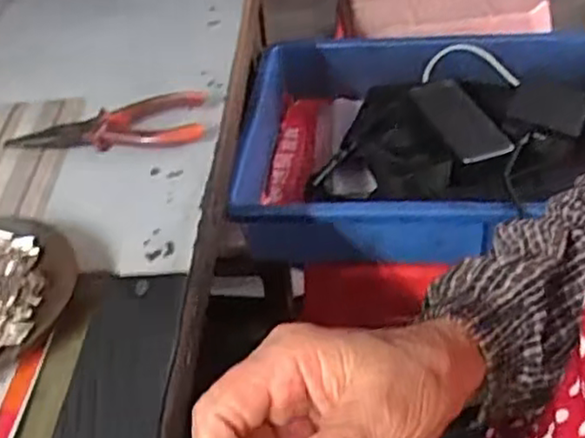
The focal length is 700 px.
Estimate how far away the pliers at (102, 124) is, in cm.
52.1
